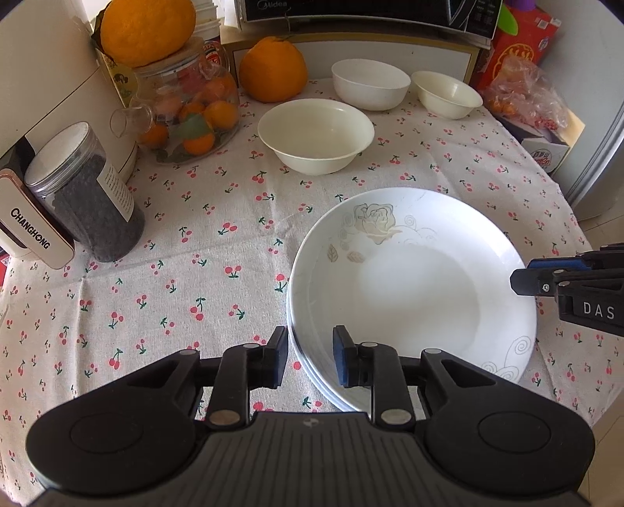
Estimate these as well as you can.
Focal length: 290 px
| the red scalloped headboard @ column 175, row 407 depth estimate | no red scalloped headboard in this image |
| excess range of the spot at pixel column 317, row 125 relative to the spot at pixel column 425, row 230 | 9.4 cm |
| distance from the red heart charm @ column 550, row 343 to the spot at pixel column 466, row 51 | red heart charm not visible |
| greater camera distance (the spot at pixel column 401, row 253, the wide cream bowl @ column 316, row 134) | the wide cream bowl @ column 316, row 134 |
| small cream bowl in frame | yes |
